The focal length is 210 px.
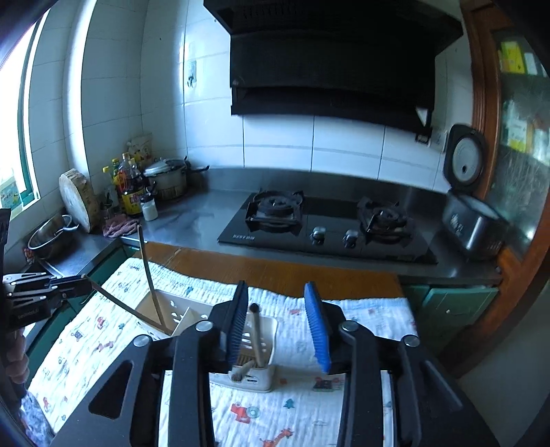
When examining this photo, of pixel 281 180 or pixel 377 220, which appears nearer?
pixel 377 220

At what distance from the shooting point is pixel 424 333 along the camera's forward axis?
59.9cm

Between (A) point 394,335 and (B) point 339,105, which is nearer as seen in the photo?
(A) point 394,335

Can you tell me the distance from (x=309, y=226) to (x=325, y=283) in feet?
0.97

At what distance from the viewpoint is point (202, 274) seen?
51.3cm

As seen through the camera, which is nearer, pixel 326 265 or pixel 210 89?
pixel 326 265

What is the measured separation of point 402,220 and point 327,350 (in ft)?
2.52

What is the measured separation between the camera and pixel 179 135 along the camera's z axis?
97.1 centimetres

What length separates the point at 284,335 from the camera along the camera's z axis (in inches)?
14.37

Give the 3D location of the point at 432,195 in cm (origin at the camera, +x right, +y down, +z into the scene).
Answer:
(80.3, -19.7, 84.3)

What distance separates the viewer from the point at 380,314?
393mm

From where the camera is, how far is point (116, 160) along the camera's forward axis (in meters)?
0.76

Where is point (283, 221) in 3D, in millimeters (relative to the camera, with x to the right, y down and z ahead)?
(33, -43, 747)

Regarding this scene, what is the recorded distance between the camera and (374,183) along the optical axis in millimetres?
894

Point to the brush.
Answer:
(256, 330)

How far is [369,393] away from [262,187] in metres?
1.01

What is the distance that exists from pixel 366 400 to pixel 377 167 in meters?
1.01

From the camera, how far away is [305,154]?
921mm
